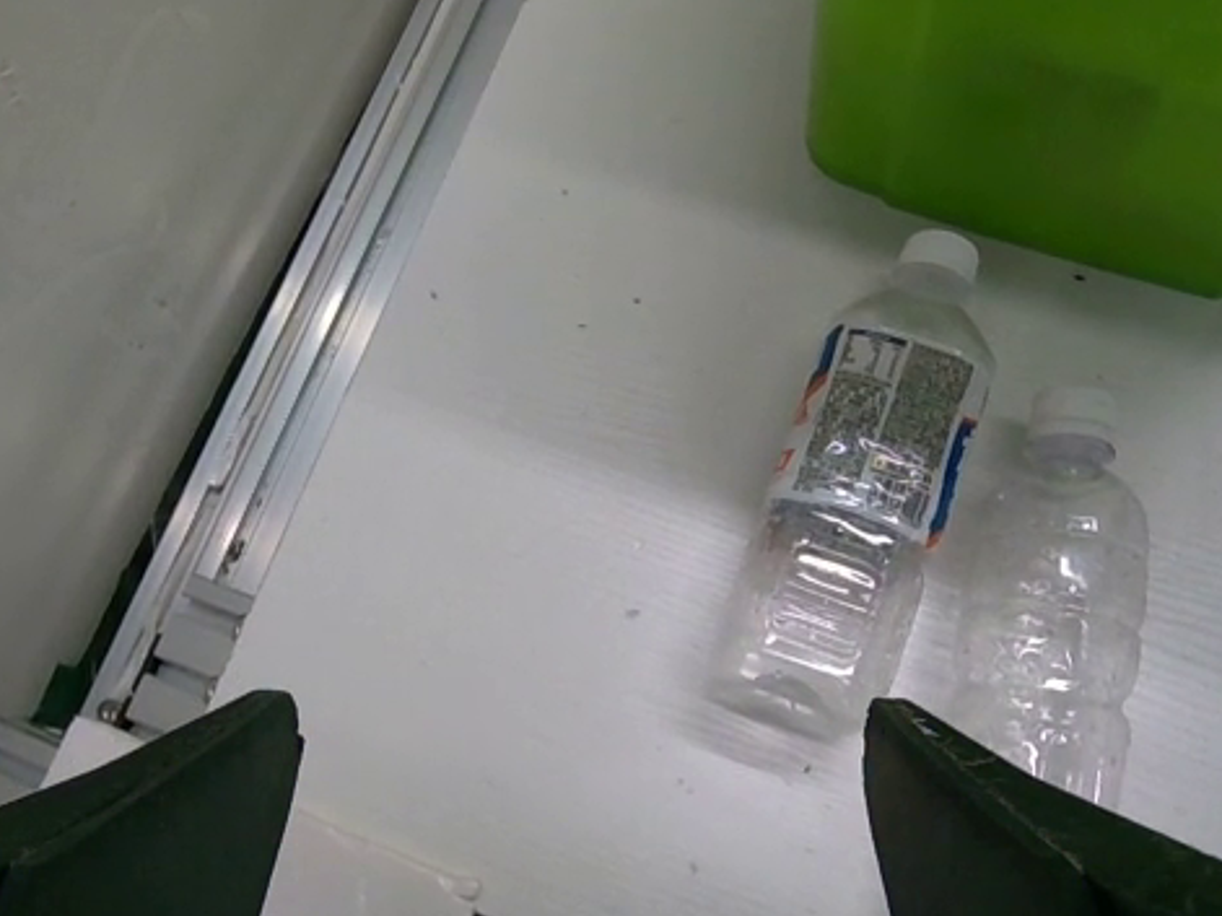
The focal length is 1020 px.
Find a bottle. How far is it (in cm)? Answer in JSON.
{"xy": [893, 400], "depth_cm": 35.9}
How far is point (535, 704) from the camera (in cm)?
41.4
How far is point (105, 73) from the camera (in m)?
0.362
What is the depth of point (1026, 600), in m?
0.368
